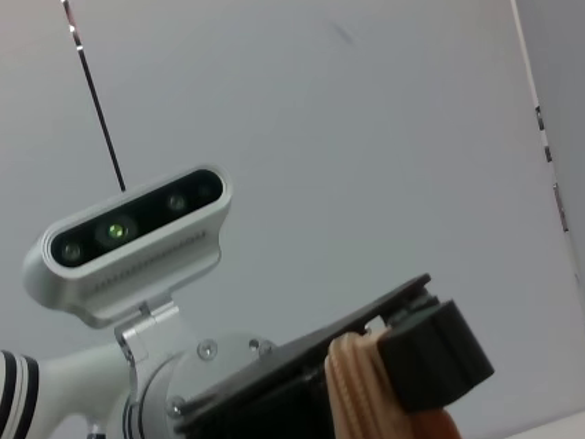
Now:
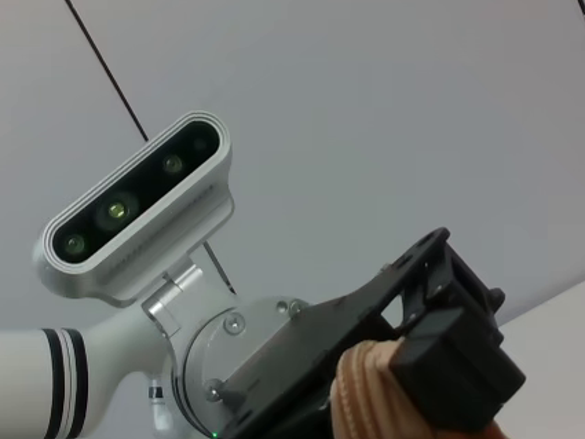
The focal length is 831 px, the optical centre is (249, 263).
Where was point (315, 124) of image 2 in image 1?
[292, 232]
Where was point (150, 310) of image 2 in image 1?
[123, 334]
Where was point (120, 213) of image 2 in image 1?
[119, 234]
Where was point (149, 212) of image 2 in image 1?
[145, 238]
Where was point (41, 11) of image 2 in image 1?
[59, 74]
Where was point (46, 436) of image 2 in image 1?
out of view
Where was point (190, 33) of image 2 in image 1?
[193, 125]
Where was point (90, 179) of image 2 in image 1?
hidden
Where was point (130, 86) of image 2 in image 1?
[126, 159]
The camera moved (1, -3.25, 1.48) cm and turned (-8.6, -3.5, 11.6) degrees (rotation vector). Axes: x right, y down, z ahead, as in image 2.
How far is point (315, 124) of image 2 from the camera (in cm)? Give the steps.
In image 1: (292, 232)
Lens distortion: small
Without the rotation = (292, 232) rotated by (8.6, 3.5, -11.6) degrees = (324, 92)
Shift in y = 92 - 124 = -32 px
Pixels from centre = 92 - 263 = -171 px
Depth = (focal length * move down - pixels from centre * move ahead) / shift = (831 * (-3.25) - (-171) * 1.48) / (-32) = (-2700.75 - (-253.08)) / (-32) = -2447.67 / (-32) = 76.5 cm
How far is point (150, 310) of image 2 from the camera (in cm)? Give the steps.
In image 1: (123, 334)
Lens distortion: small
Without the rotation = (123, 334) rotated by (8.6, 3.5, -11.6) degrees = (179, 228)
Shift in y = 228 - 310 = -82 px
Pixels from centre = 228 - 263 = -35 px
Depth = (focal length * move down - pixels from centre * move ahead) / shift = (831 * (-3.25) - (-35) * 1.48) / (-82) = (-2700.75 - (-51.8)) / (-82) = -2648.95 / (-82) = 32.3 cm
